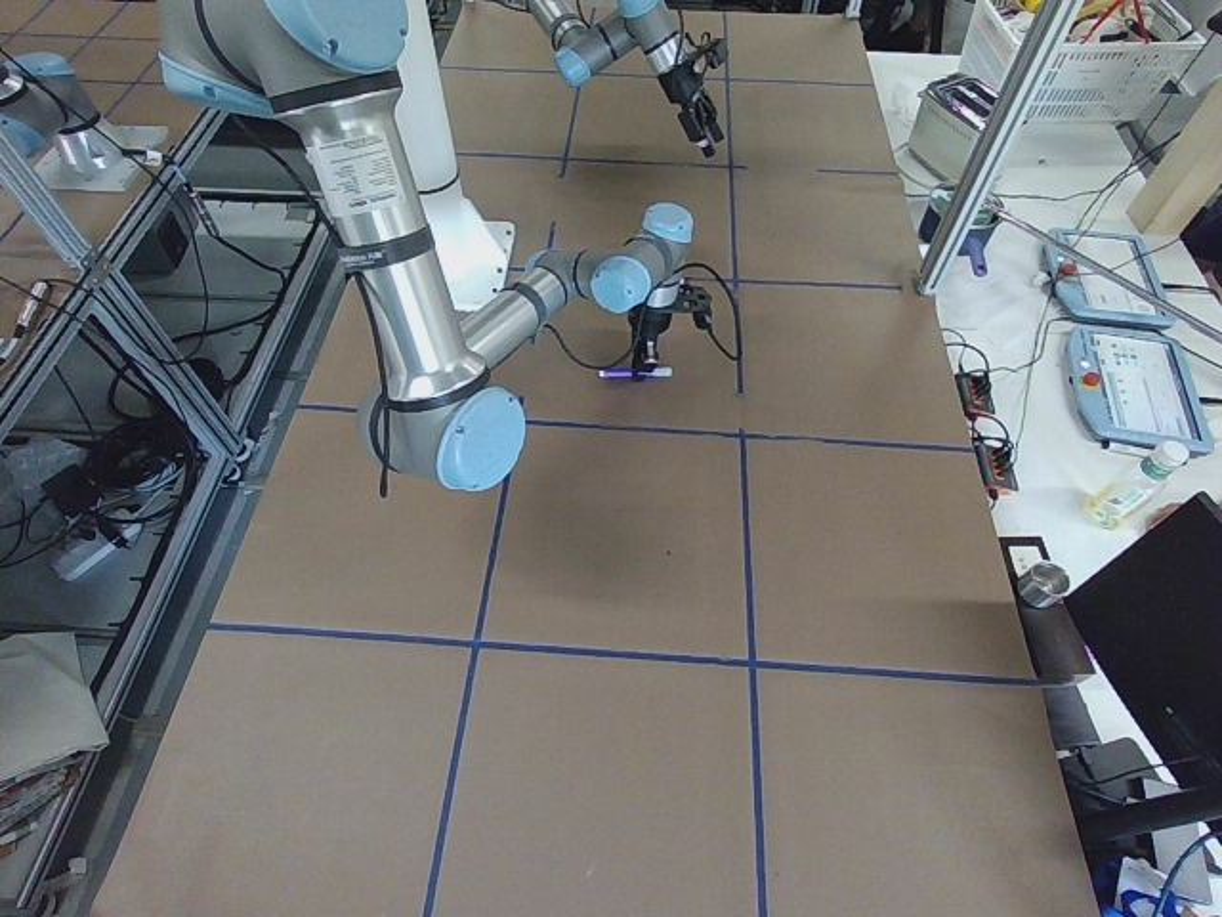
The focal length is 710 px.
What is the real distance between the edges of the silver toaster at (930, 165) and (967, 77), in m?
0.227
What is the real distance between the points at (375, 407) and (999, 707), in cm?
91.6
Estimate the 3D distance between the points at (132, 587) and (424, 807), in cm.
139.9
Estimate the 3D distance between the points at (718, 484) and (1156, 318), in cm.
108.6
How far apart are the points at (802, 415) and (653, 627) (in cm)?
48.3
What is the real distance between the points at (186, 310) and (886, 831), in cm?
257.9
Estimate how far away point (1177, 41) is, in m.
1.817
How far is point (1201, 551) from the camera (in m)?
0.773
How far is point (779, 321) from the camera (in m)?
1.398
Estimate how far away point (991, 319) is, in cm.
154.3
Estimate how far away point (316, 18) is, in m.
0.542
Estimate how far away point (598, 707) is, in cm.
97.5
